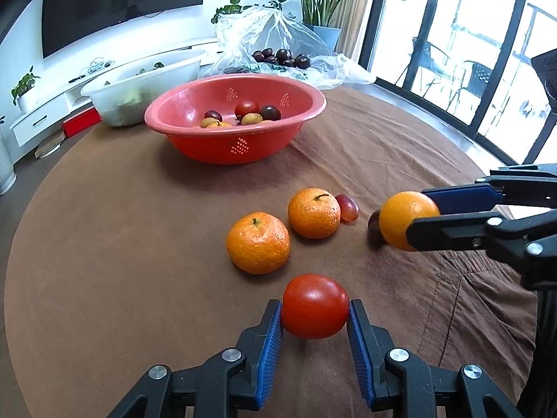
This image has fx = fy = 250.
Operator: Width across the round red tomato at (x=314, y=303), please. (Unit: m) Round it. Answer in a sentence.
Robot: Edge to edge, the round red tomato at (x=314, y=303) spans 0.03 m.
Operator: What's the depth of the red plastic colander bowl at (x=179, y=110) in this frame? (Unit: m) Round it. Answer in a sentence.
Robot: From where the picture was taken, the red plastic colander bowl at (x=179, y=110) is about 0.24 m away.
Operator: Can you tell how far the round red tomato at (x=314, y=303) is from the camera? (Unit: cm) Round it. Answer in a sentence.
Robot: Looking through the camera, the round red tomato at (x=314, y=303) is about 10 cm away.
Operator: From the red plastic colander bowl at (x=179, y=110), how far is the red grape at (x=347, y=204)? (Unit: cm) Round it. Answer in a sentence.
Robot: The distance of the red plastic colander bowl at (x=179, y=110) from the red grape at (x=347, y=204) is about 23 cm.
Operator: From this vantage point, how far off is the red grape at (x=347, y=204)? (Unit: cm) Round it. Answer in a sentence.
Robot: From the lens, the red grape at (x=347, y=204) is about 20 cm away.
